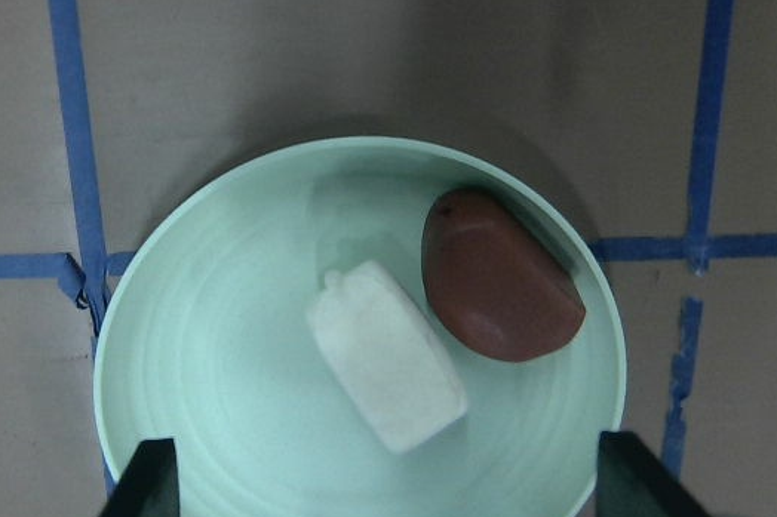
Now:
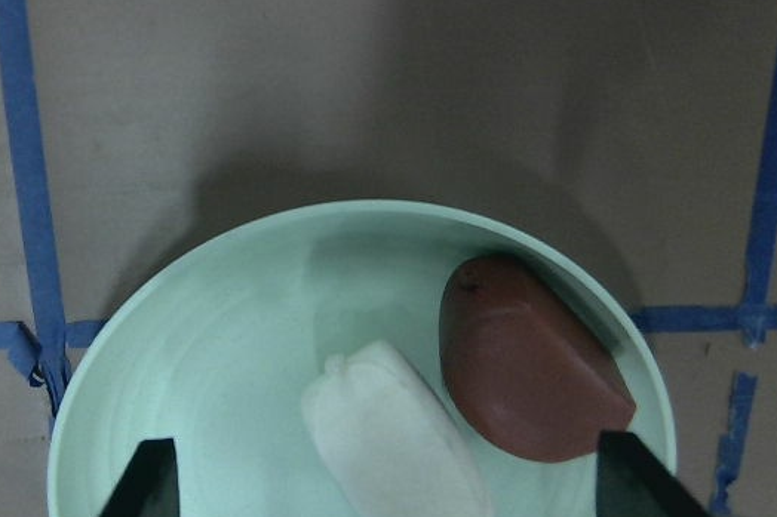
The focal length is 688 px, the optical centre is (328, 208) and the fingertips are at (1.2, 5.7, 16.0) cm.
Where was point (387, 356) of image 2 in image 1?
[376, 269]
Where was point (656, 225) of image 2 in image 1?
[609, 166]
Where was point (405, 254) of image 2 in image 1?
[393, 188]
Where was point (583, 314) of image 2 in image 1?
[544, 240]
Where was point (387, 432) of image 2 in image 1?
[376, 329]
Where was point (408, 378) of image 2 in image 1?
[393, 287]
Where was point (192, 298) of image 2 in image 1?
[211, 229]
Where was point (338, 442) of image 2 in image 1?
[336, 338]
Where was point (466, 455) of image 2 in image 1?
[442, 350]
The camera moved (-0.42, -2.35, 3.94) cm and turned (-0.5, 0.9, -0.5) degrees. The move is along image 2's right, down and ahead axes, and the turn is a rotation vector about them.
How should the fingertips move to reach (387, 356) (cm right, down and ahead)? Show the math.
Same point in image 1: (376, 269)
Lens distortion: small
With the camera's turn undone = (376, 269) rotated by (0.5, -0.9, 0.5) degrees = (365, 263)
Shift in y = 263 - 356 = -93 px
Pixels from centre = 263 - 208 = 55 px
Depth = (focal length · move down - pixels from centre · move ahead) / shift = (688 · (-2.35) - 55 · 3.94) / (-93) = (-1616.8 - 216.7) / (-93) = -1833.5 / (-93) = 19.7 cm
Right of the camera = (x - centre x) · depth / focal length = (387 - 328) · 19.7 / 688 = 1.7 cm
Down from the camera = (y - centre y) · depth / focal length = (356 - 208) · 19.7 / 688 = 4.2 cm
Offset = (right, down, depth) - fingertips = (1.7, 4.2, 19.7) - (1.2, 5.7, 16.0) = (0.5, -1.5, 3.7) cm
Between the fingers? no
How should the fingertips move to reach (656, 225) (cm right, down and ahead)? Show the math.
Same point in image 1: (609, 166)
Lens distortion: small
With the camera's turn undone = (609, 166) rotated by (0.5, -0.9, 0.5) degrees = (597, 163)
Shift in y = 163 - 225 = -62 px
Pixels from centre = 163 - 208 = -45 px
Depth = (focal length · move down - pixels from centre · move ahead) / shift = (688 · (-2.35) - (-45) · 3.94) / (-62) = (-1616.8 - (-177.3)) / (-62) = -1439.5 / (-62) = 23.2 cm
Right of the camera = (x - centre x) · depth / focal length = (656 - 328) · 23.2 / 688 = 11.1 cm
Down from the camera = (y - centre y) · depth / focal length = (225 - 208) · 23.2 / 688 = 0.6 cm
Offset = (right, down, depth) - fingertips = (11.1, 0.6, 23.2) - (1.2, 5.7, 16.0) = (9.9, -5.1, 7.2) cm
Between the fingers? no
